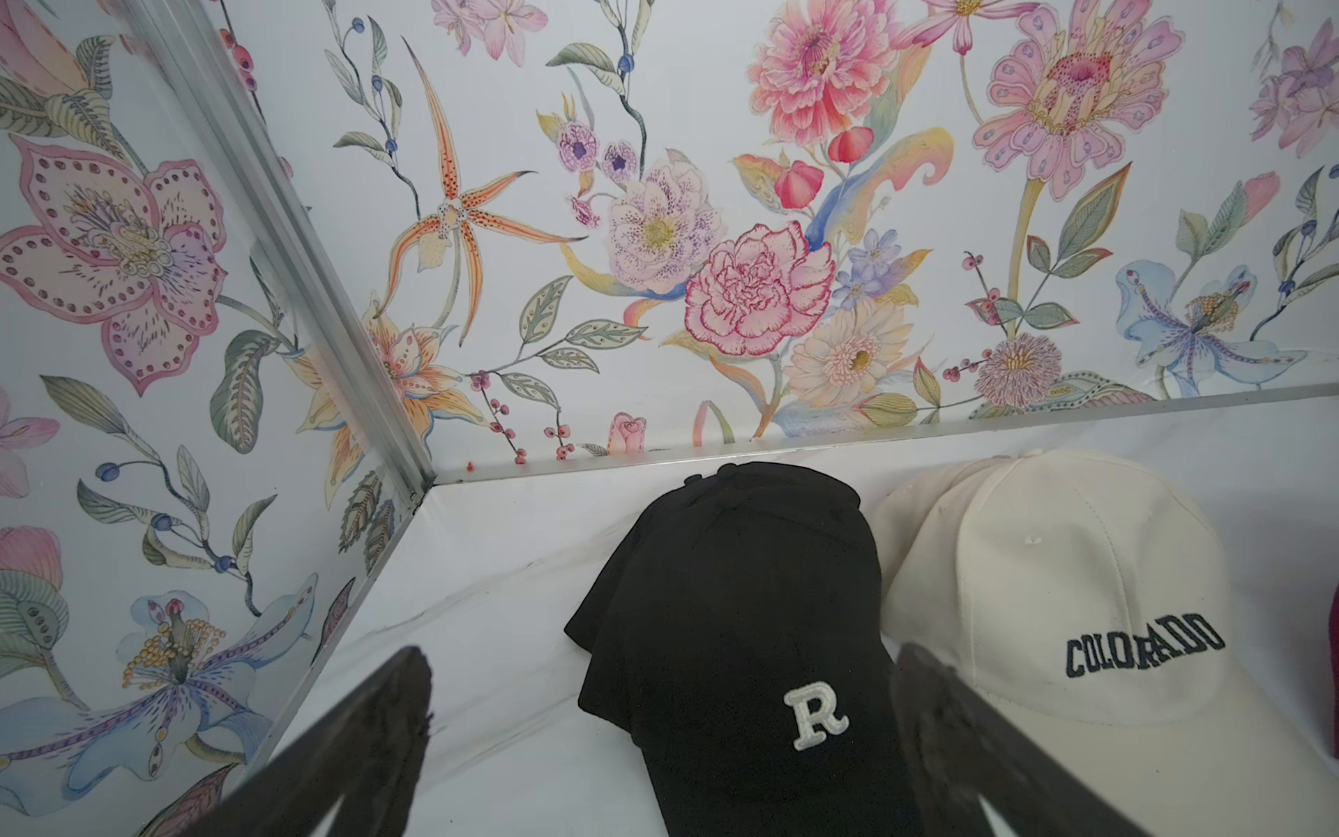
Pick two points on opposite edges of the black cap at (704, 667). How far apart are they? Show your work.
Physical size ~ 17.9 cm
Edges: (583, 687), (878, 640)
Apparent size = sqrt((878 - 583)**2 + (687 - 640)**2) = 299 px
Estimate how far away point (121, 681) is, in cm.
31.5
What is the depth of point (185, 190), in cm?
37.9
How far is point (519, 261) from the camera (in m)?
0.480
